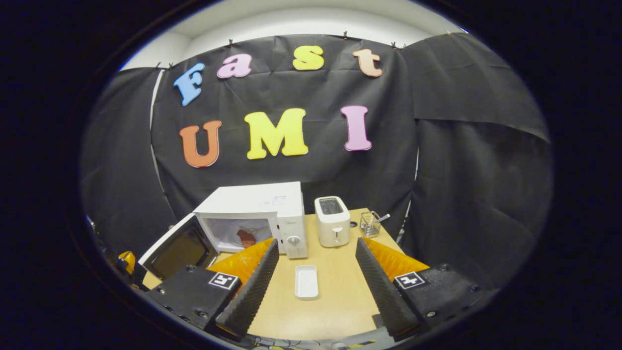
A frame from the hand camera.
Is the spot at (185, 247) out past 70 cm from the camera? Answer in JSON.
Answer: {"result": false}
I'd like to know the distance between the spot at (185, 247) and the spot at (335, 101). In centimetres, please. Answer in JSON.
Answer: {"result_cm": 105.4}
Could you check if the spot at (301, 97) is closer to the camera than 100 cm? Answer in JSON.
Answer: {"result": true}
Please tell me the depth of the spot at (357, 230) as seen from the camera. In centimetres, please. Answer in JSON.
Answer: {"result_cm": 68.4}
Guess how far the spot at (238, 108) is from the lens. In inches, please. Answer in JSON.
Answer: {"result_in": 31.1}
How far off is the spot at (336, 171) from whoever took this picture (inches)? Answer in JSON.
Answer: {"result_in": 36.8}
